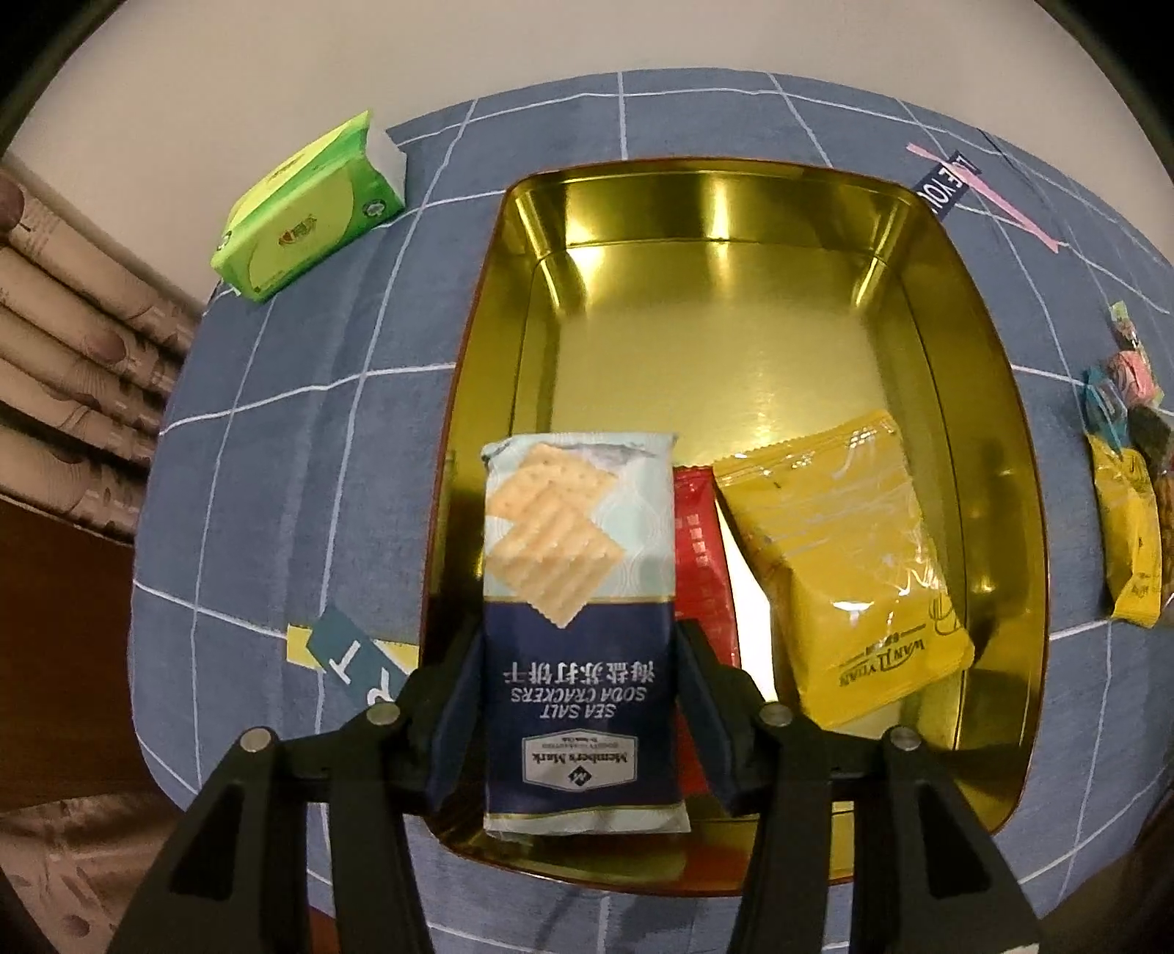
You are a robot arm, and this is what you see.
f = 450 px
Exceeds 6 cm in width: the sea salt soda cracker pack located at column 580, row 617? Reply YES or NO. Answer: NO
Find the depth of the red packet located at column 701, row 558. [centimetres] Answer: 13.3 cm
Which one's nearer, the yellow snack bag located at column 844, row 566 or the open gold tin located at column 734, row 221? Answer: the yellow snack bag
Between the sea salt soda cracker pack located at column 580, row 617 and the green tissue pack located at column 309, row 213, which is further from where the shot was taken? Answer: the green tissue pack
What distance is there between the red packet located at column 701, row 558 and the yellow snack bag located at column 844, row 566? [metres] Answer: 0.045 m
